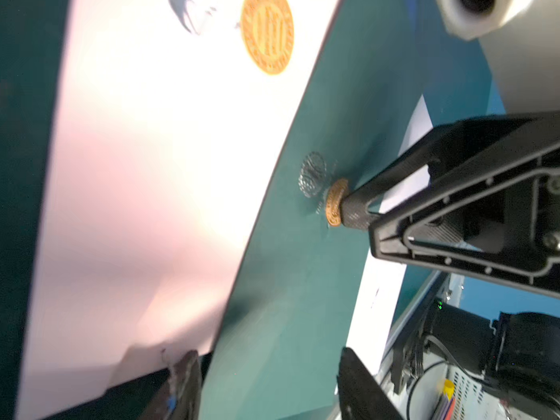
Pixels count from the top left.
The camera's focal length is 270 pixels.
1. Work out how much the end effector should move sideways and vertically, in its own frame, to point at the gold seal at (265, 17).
left by 1 millimeter / up by 99 millimeters
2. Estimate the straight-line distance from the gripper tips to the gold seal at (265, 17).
approx 108 millimeters
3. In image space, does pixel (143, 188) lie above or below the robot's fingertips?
above
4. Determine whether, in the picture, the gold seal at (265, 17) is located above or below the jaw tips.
above
